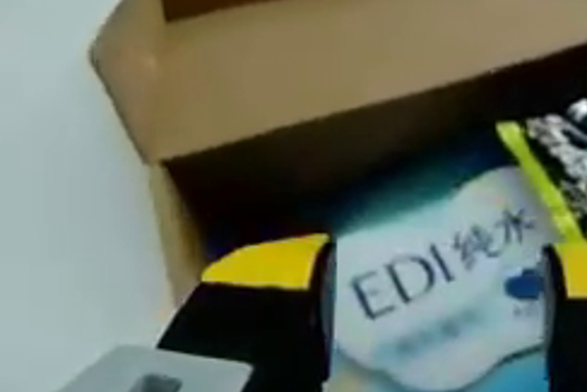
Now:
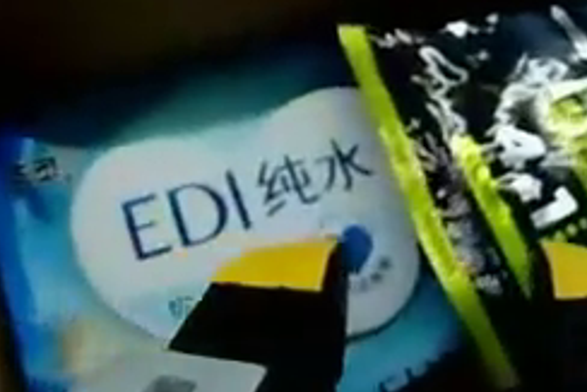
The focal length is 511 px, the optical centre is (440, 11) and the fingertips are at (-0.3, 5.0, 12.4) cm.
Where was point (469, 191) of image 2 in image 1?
out of view
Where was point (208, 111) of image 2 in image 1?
[405, 201]
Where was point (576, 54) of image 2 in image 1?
out of view
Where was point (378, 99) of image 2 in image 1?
[535, 172]
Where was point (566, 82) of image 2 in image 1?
out of view
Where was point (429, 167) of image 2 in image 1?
[578, 215]
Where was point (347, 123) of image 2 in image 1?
[514, 193]
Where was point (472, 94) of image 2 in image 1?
out of view
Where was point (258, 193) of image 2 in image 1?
[455, 255]
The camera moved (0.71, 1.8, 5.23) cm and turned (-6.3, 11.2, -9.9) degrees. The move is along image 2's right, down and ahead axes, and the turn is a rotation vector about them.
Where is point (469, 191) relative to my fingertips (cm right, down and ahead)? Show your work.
Match in image 1: out of view, so can't triangulate
Estimated depth: about 13.8 cm
Right of the camera: about 0.8 cm
Down from the camera: about 5.1 cm
Offset = (right, down, depth) - fingertips = (0.8, 5.1, 13.8) - (-0.3, 5.0, 12.4) = (1.1, 0.1, 1.4) cm
Between the fingers? maybe
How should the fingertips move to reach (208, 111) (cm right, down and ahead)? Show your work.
Match in image 1: (405, 201)
Lens distortion: too large to triangulate
Estimated depth: about 13.7 cm
Right of the camera: about -6.8 cm
Down from the camera: about 2.9 cm
Offset = (right, down, depth) - fingertips = (-6.8, 2.9, 13.7) - (-0.3, 5.0, 12.4) = (-6.5, -2.1, 1.3) cm
Between the fingers? no
